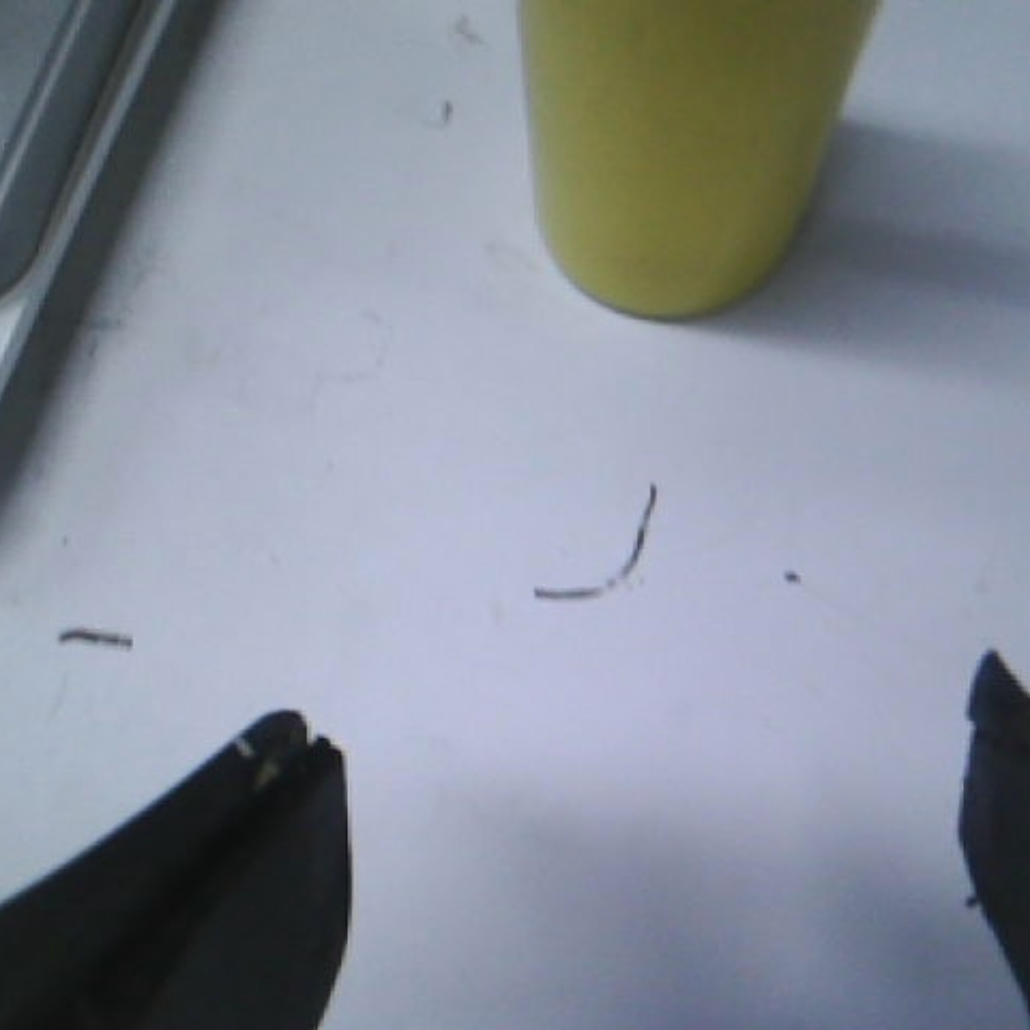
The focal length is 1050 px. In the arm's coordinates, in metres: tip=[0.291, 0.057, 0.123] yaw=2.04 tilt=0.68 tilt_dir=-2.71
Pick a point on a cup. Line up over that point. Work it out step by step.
Cup: pixel (683, 116)
Where the gripper would land: (641, 807)
Offset right in the image ≈ 0.009 m
Offset up in the image ≈ 0.110 m
Image right, in the arm's axes = (cos(yaw), sin(yaw)) = (cos(2.04), sin(2.04)) = (-0.452, 0.892)
Image up, in the arm's axes = (-sin(yaw), cos(yaw)) = (-0.892, -0.452)
Move = offset right × image right + offset up × image up = 0.009 × (-0.452, 0.892) + 0.110 × (-0.892, -0.452) = (-0.102, -0.042) m
Target = tip + move = (0.291, 0.057) + (-0.102, -0.042) = (0.189, 0.015) m
Distance to move = √((-0.102)² + (-0.042)²) = 0.110 m
Already lined up (within 0.02 m)? 0.110 ≥ 0.02, so no
